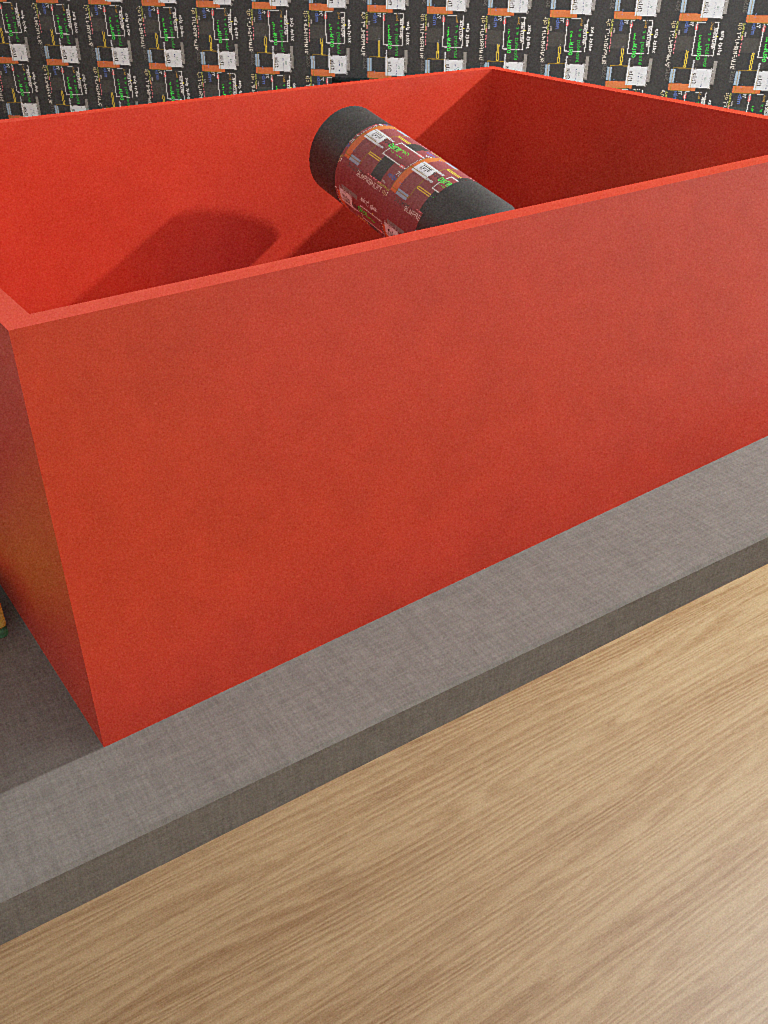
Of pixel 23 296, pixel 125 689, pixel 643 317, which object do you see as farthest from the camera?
pixel 23 296

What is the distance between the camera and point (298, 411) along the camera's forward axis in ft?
1.44

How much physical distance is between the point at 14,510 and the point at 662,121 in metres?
0.61

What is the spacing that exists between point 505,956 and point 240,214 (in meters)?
0.99

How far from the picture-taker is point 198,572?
446 millimetres

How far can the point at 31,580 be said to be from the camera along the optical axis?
18.67 inches

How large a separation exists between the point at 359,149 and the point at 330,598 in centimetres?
41.2

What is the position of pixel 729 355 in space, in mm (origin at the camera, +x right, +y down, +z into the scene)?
(242, -110, 648)

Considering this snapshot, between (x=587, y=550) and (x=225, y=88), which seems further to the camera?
(x=225, y=88)

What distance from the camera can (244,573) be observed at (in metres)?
0.47

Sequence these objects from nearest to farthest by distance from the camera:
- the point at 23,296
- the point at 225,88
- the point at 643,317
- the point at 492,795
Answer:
1. the point at 643,317
2. the point at 23,296
3. the point at 492,795
4. the point at 225,88

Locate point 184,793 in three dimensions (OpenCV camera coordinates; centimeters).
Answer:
(-9.4, 13.3, 43.7)

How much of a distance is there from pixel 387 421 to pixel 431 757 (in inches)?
44.36

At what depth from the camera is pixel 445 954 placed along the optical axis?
48.24 inches

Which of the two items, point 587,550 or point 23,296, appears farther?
point 23,296

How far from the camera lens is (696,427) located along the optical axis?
2.182ft

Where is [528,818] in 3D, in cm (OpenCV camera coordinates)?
(22.0, 46.7, 140.9)

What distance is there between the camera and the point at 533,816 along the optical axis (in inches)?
55.59

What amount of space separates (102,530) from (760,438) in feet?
1.76

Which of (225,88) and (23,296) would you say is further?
(225,88)

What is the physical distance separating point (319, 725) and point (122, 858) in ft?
0.37

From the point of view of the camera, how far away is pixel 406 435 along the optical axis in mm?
490

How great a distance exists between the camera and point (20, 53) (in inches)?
141.42
